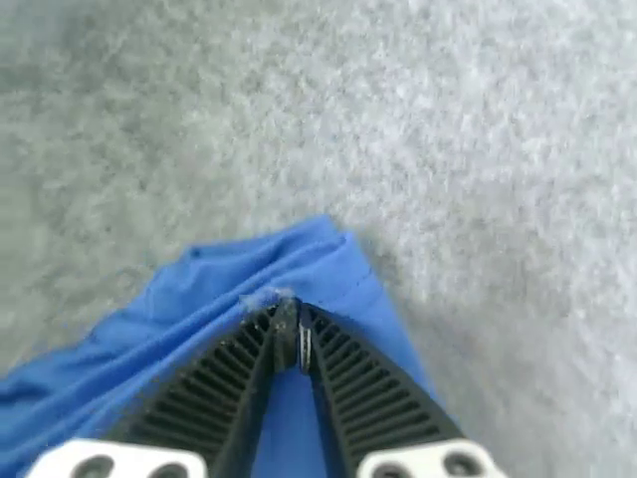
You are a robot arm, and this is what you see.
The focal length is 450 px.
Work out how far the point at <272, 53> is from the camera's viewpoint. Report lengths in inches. Depth: 5.6 in.
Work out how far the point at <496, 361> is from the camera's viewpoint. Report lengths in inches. Depth: 6.3 in.
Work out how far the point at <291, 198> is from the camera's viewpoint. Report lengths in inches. Depth: 5.7 in.
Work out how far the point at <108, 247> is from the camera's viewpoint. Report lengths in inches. Depth: 5.3 in.
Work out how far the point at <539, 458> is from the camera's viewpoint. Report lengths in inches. Depth: 6.4 in.
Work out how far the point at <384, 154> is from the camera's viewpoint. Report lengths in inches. Depth: 6.0 in.
